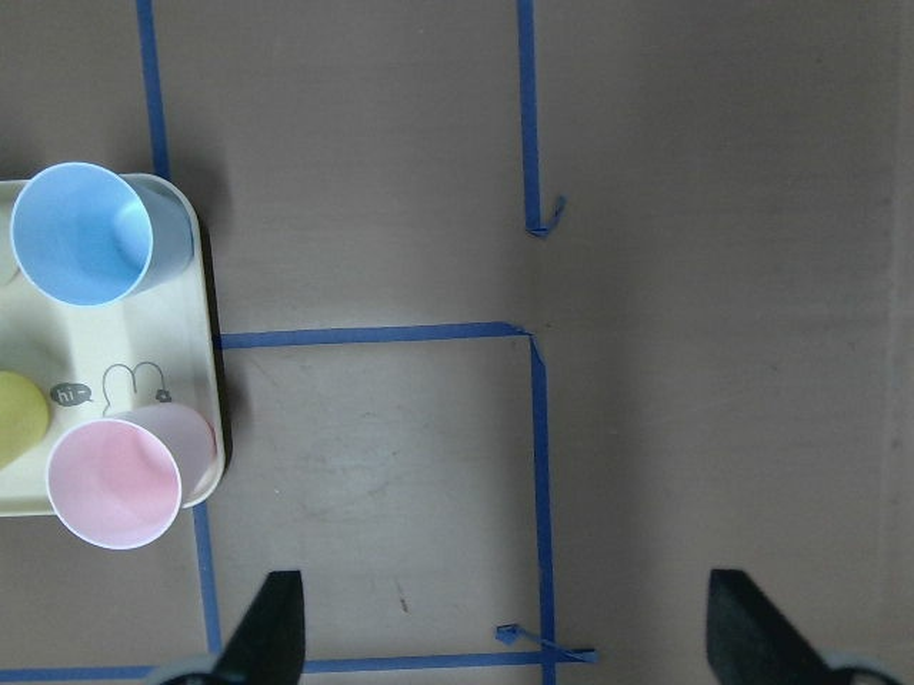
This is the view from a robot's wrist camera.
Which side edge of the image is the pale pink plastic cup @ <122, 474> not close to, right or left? right
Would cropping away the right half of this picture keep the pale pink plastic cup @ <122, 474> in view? yes
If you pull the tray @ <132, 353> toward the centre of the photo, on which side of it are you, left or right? right
